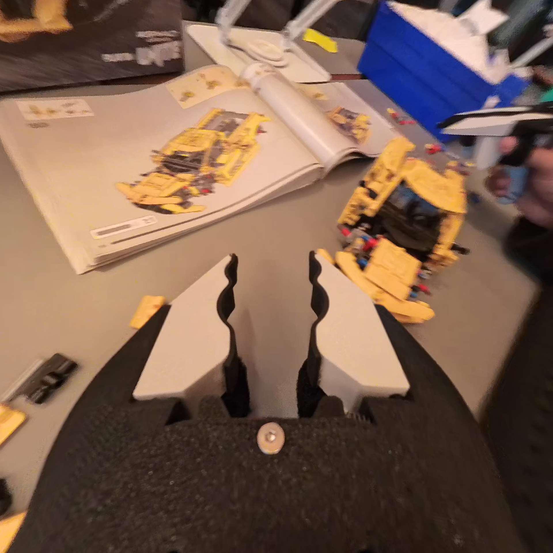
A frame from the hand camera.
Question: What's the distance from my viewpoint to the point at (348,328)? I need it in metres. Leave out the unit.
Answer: 0.082

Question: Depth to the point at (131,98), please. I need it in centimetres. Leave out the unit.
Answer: 25.8

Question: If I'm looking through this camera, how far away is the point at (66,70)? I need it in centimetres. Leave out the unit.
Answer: 23.2

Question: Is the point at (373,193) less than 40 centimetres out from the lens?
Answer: yes

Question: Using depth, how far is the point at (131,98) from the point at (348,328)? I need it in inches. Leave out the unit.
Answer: 13.2

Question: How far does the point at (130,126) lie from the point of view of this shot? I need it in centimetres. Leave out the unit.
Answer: 23.9

